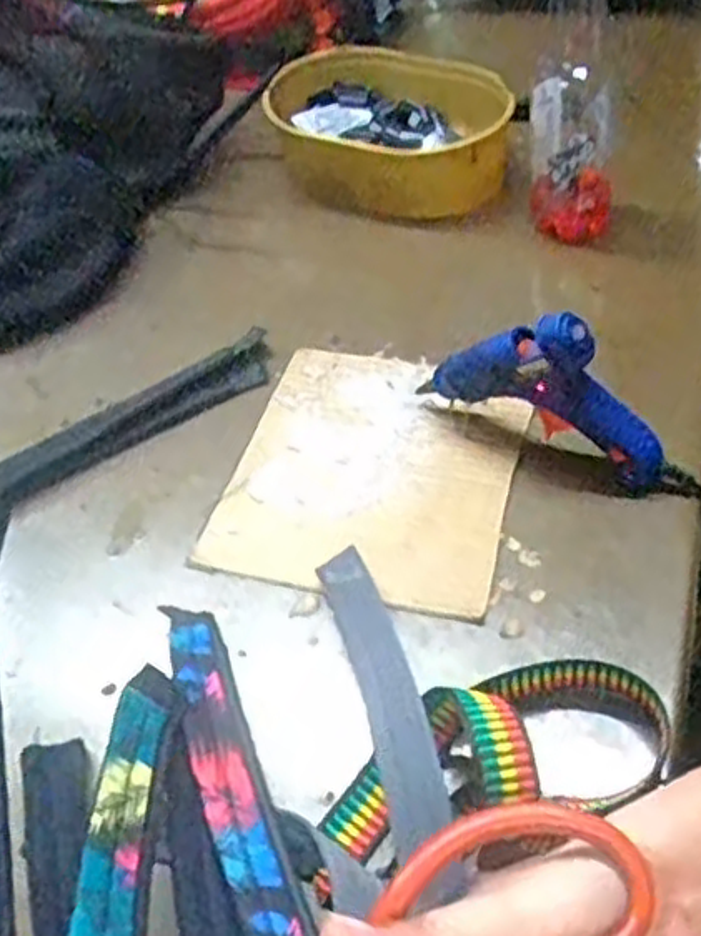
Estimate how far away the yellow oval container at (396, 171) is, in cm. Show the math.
Opposite edges: (261, 107), (509, 149)
Physical span ≈ 19.2 cm
Span in the image = √((509 − 261)² + (149 − 107)²) = 252 px
Focal length ≈ 970 px
Depth = focal length × physical span ÷ span in the image = 970 × 19.2 ÷ 252 = 73.9 cm
